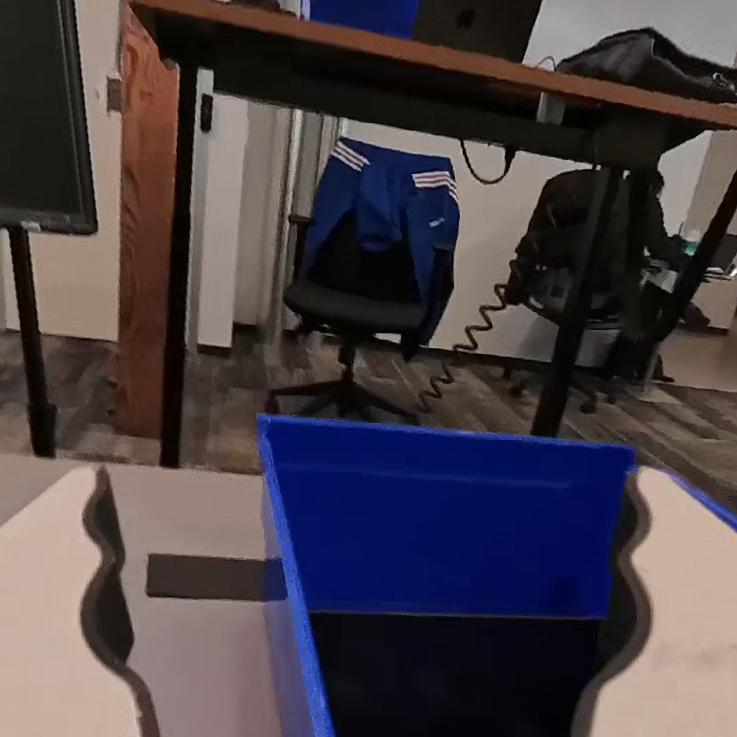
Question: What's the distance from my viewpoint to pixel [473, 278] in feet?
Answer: 16.0ft

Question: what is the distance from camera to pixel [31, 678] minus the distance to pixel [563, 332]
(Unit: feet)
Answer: -6.7ft

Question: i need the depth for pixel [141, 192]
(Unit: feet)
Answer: 8.5ft

